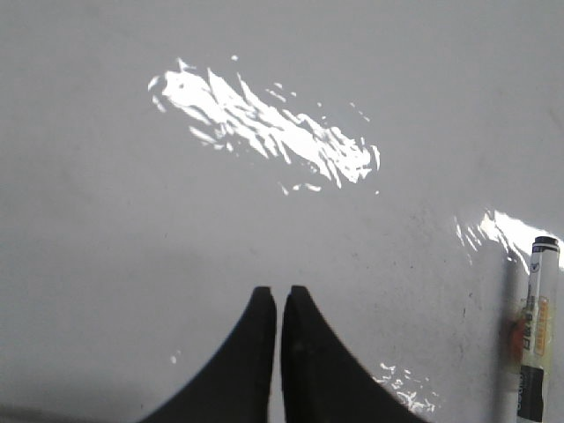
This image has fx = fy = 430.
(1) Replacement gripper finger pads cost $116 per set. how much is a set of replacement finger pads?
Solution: A set costs $116.
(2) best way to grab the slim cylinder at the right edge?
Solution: Grip it gently around the middle.
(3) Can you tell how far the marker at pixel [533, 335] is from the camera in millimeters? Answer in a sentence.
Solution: The marker at pixel [533, 335] sits about 256 millimetres away.
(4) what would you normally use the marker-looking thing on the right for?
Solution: Writing or drawing.
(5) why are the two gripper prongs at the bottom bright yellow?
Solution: They're not yellow, they're black.
